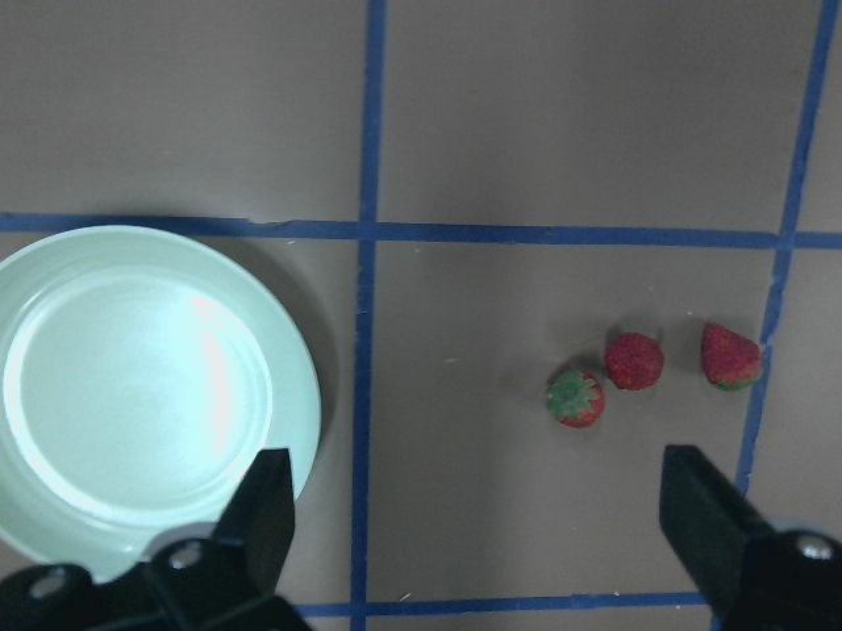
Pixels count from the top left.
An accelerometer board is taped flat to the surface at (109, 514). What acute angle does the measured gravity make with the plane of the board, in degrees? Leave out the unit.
75
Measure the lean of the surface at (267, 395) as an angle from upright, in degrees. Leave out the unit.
76
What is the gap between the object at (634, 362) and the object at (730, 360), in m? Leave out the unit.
0.03
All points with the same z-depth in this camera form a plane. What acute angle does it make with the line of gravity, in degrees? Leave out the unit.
77
